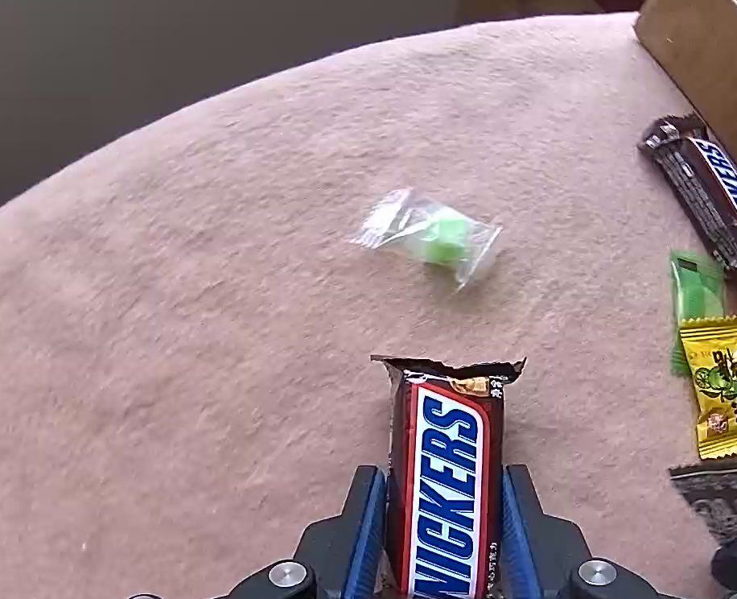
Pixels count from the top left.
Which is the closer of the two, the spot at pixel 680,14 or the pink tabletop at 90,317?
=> pink tabletop at 90,317
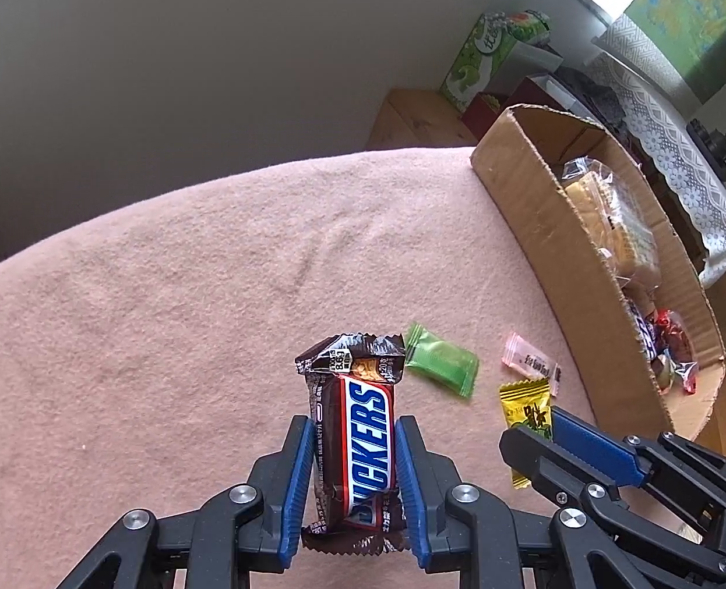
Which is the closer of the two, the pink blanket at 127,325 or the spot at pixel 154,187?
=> pink blanket at 127,325
